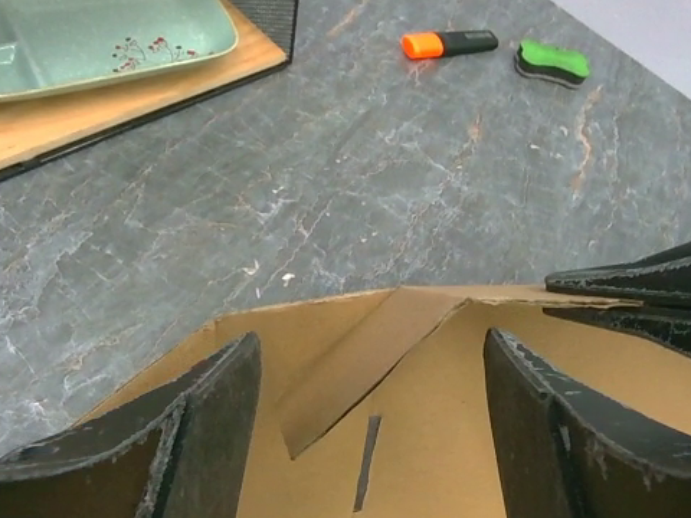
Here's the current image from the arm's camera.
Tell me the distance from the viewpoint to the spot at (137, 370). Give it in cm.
32.6
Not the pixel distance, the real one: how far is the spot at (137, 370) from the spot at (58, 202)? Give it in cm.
13.4
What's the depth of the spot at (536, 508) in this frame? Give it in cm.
9.8
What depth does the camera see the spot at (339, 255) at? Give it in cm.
39.5
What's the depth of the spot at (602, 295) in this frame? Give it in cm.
16.2
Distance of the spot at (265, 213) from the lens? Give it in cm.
40.5
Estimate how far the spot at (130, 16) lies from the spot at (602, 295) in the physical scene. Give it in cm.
43.3
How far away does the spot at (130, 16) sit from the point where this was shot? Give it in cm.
45.7
